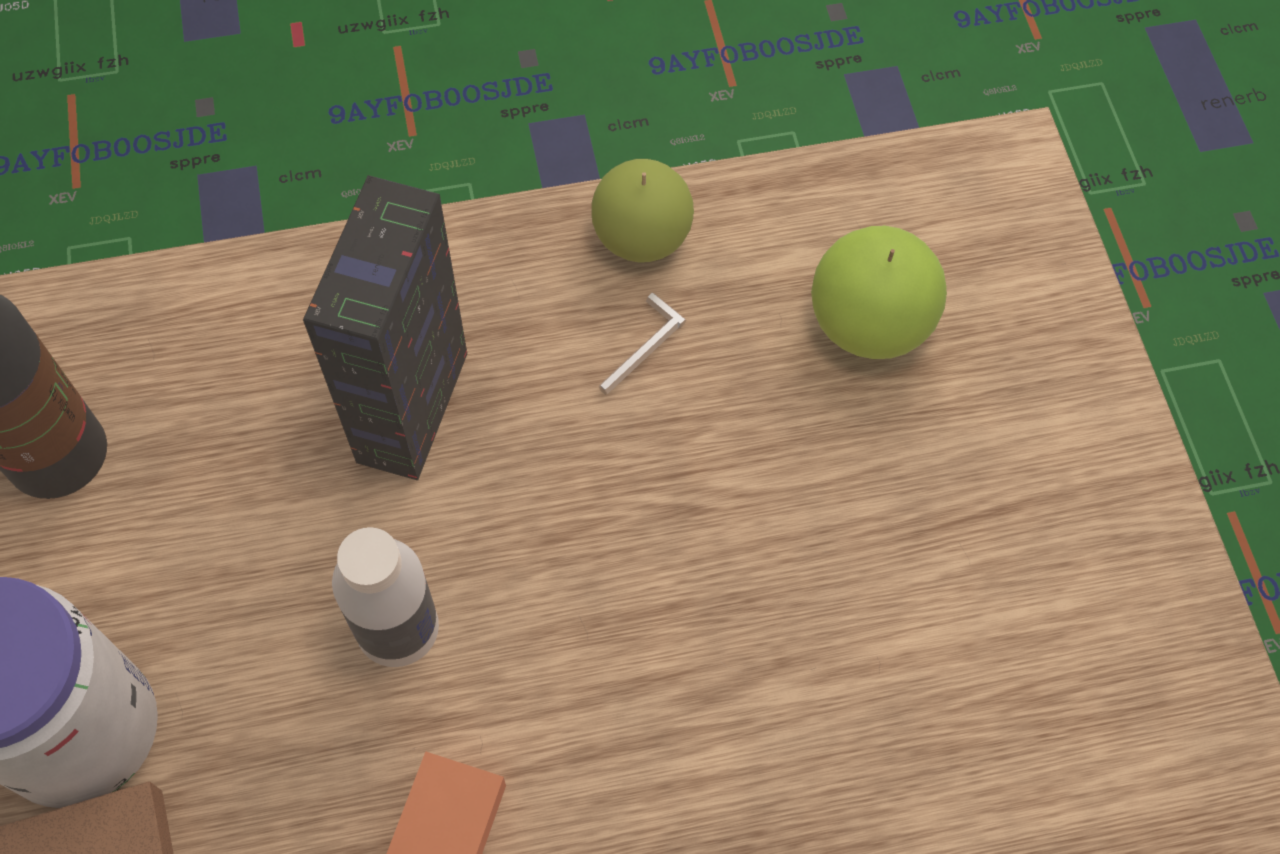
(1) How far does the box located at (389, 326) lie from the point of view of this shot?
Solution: 0.723 metres
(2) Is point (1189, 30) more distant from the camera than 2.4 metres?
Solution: no
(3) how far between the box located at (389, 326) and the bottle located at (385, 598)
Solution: 0.136 metres
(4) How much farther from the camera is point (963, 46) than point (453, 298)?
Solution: 0.986 metres
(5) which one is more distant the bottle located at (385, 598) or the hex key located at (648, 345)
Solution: the hex key
